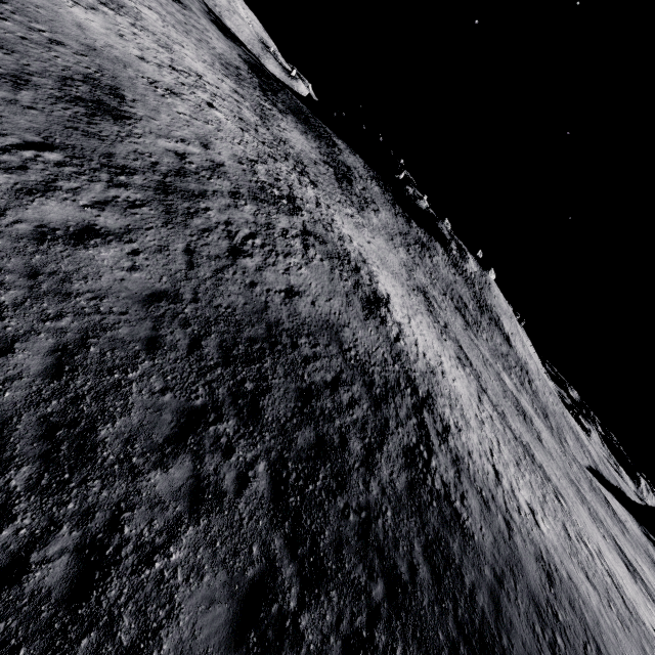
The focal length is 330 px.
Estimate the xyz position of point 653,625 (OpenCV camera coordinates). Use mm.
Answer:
(22752, 20823, 22859)

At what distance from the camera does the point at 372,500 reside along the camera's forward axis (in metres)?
10.4

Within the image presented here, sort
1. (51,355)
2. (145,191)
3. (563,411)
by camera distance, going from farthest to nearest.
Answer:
1. (563,411)
2. (145,191)
3. (51,355)

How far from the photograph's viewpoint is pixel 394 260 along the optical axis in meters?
44.9

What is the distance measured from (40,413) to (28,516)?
1853mm

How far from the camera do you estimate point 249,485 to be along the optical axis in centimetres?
820

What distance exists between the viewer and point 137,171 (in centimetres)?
1306

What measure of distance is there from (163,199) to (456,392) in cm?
2141

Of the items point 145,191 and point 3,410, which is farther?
point 145,191

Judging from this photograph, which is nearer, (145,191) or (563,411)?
(145,191)

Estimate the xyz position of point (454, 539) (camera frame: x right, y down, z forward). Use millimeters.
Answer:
(4547, 7579, 11688)

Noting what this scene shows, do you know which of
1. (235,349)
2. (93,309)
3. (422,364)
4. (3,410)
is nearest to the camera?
(3,410)

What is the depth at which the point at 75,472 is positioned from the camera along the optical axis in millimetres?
6207

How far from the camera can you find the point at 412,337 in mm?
24406

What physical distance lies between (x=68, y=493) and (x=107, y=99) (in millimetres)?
16415

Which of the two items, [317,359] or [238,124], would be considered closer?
[317,359]

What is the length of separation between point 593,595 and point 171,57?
42664 millimetres

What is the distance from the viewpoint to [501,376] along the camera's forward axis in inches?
1983

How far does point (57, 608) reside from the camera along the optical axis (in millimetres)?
5062

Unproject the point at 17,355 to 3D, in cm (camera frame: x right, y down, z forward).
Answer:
(-641, 58, 679)

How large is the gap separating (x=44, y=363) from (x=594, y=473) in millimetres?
80253

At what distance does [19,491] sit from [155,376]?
3.33m

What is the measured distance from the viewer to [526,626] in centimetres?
1110
